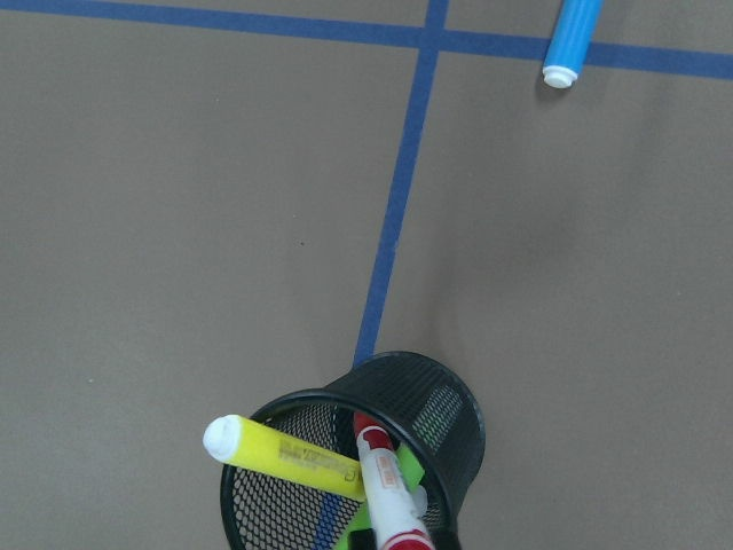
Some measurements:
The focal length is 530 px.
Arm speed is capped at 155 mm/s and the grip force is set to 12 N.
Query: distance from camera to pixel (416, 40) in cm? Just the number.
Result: 26.4
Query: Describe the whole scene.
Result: A black mesh cup lies tilted on a grey surface marked with blue lines, with a yellow marker, a red and white marker and something green in or at its opening. A blue marker with a white end lies apart from it near the top right. The rest of the surface is mostly empty.
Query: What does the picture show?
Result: It shows a black mesh cup with colourful markers at its opening, on a grey surface with blue lines, and a blue marker lying farther away.
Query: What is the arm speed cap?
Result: The arm speed is capped at 155 mm/s.
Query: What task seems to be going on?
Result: Markers seem to be being put into or taken out of a black mesh cup.
